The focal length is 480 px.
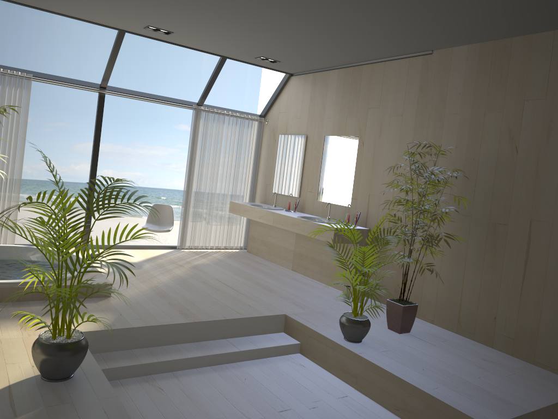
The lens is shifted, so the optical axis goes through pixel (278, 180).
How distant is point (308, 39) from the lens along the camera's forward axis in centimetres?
516

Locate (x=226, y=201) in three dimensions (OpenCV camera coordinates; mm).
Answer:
(-789, 319, 7310)

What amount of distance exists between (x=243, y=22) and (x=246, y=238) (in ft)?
12.2

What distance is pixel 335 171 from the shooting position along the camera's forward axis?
20.2 ft

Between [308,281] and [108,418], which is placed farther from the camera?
[308,281]

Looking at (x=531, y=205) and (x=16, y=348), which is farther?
(x=531, y=205)

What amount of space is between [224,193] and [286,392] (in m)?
4.09

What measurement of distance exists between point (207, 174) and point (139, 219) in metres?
10.5

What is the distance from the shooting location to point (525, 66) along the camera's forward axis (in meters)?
4.20

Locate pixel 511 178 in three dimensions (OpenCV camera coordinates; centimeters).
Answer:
(204, -2, 422)

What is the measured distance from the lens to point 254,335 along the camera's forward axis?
432cm

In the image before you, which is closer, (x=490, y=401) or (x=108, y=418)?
(x=108, y=418)

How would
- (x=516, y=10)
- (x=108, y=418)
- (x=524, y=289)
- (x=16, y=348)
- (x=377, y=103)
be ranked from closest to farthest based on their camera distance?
1. (x=108, y=418)
2. (x=16, y=348)
3. (x=516, y=10)
4. (x=524, y=289)
5. (x=377, y=103)

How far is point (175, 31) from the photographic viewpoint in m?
5.53

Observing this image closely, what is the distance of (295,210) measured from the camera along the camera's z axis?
6608 millimetres

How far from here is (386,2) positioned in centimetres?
385

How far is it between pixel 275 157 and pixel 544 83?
4005 millimetres

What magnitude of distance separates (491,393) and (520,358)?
947 mm

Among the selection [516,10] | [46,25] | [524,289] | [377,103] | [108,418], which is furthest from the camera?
[46,25]

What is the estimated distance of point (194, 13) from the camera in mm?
4738

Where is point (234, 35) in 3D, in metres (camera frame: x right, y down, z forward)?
(-0.50, -1.61, 5.39)

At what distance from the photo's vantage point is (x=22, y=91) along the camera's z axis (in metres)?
5.66

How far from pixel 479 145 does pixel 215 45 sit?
3.31m
